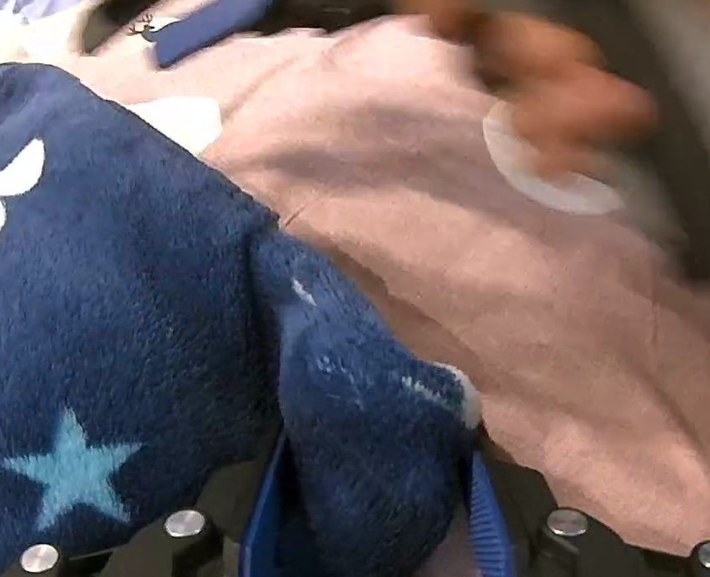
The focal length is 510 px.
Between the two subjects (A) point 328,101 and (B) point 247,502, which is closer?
(B) point 247,502

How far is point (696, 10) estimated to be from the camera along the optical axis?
0.264 feet

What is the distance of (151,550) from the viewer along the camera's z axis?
0.208 ft

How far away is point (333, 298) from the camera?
0.106m

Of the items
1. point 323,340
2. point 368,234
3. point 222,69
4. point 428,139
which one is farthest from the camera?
point 222,69

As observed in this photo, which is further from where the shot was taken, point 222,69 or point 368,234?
point 222,69

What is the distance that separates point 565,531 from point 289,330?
6.4 centimetres

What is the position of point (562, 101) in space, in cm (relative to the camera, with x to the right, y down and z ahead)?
(4.9, -4.5, 11.0)

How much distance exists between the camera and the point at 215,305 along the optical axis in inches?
4.17

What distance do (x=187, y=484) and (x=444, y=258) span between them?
0.315ft

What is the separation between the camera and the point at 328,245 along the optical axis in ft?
0.497

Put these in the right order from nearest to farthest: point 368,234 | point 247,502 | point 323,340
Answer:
point 247,502 < point 323,340 < point 368,234

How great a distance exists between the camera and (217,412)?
9.8 centimetres

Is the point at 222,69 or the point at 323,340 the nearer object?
the point at 323,340

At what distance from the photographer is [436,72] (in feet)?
0.707

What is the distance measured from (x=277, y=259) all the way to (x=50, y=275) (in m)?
0.051

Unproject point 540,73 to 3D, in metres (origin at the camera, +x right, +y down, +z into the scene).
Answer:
(0.044, -0.052, 0.110)

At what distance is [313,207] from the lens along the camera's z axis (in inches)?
6.42

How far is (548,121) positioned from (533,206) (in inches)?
2.13

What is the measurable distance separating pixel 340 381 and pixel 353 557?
0.110 ft

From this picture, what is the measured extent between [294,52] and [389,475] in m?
0.220

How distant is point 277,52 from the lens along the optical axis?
9.64 inches

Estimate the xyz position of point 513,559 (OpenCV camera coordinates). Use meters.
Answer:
(0.023, 0.040, 0.066)
